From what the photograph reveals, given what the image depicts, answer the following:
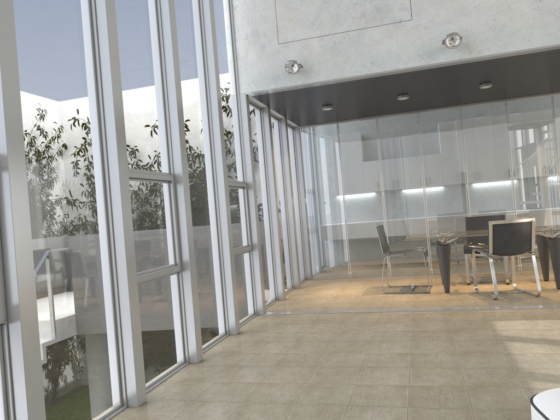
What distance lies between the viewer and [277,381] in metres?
3.51

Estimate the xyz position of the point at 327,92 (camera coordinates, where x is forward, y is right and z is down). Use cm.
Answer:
(619, 60, -150)

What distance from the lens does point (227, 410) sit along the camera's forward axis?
10.0 ft

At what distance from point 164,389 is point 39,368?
126 cm

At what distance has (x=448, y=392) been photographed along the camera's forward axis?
3050 mm

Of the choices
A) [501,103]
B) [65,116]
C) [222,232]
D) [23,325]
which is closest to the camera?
[23,325]

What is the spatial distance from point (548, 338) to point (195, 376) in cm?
289

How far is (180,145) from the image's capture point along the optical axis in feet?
13.5

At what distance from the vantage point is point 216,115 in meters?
5.01

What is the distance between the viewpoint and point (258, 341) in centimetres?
466

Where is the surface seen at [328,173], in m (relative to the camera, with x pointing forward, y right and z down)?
(8.40, 0.84, -0.63)

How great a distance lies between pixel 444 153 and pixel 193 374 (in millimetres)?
5714

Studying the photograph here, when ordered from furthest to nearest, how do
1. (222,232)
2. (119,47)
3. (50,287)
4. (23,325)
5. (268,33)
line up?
(268,33) → (222,232) → (119,47) → (50,287) → (23,325)

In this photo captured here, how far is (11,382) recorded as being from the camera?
238cm

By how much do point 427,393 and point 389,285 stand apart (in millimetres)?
4088

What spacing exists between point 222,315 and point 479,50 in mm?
3886

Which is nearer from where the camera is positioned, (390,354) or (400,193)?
(390,354)

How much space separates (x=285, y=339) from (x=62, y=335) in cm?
233

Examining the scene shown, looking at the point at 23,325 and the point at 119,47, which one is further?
the point at 119,47

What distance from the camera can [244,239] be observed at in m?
5.78

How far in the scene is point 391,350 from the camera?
13.2 feet

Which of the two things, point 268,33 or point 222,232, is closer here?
point 222,232

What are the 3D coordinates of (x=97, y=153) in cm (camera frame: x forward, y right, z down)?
(322, -121, -37)
